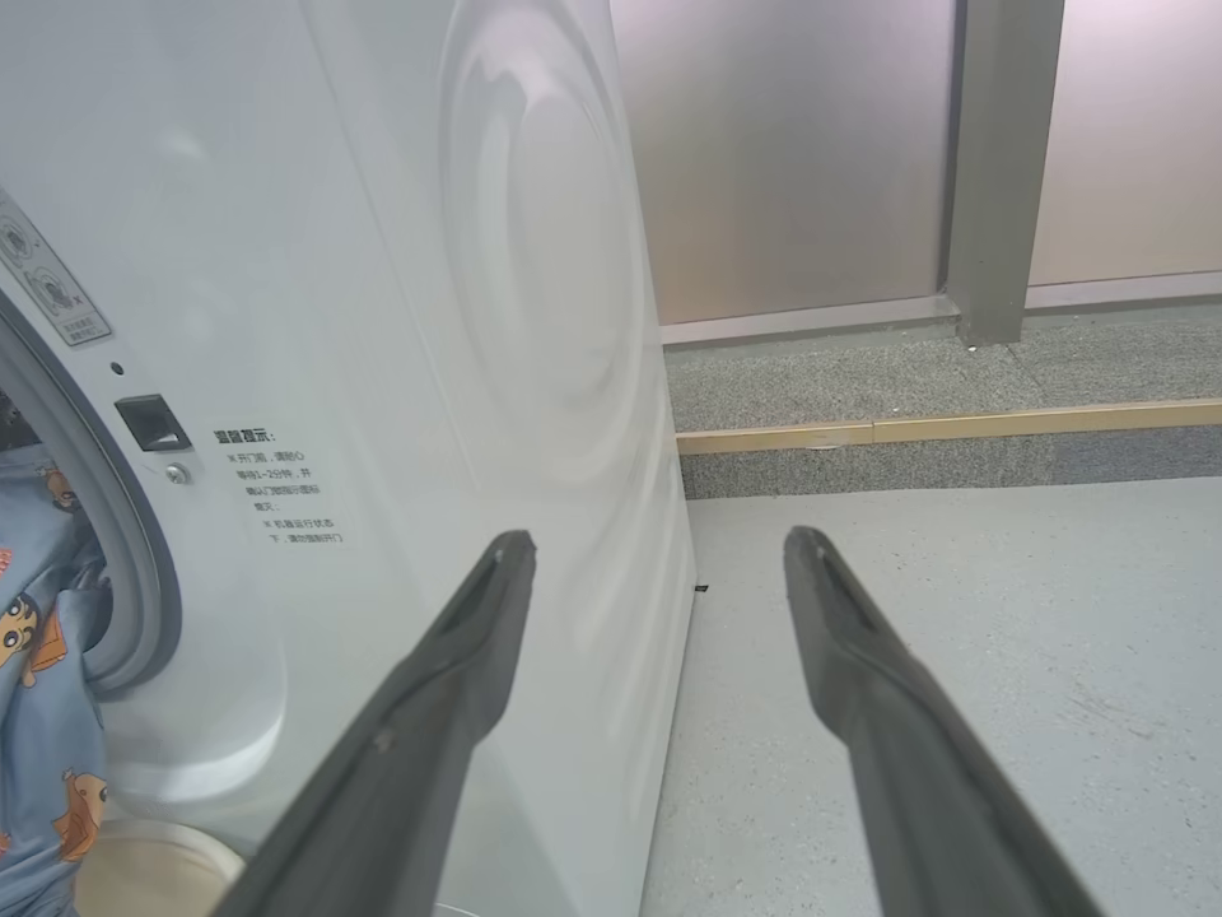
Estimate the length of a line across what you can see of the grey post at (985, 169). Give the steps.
Real size ≈ 12.3 cm
Edges: (952, 168), (1041, 173)
Apparent size = √((1041 − 952)² + (173 − 168)²) = 89 px
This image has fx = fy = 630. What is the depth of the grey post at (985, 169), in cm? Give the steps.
Depth = focal length × real size / apparent size = 630 × 12.3 / 89 = 87.1 cm
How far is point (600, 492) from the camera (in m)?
0.423
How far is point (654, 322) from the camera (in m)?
0.598
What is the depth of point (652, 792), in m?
0.527
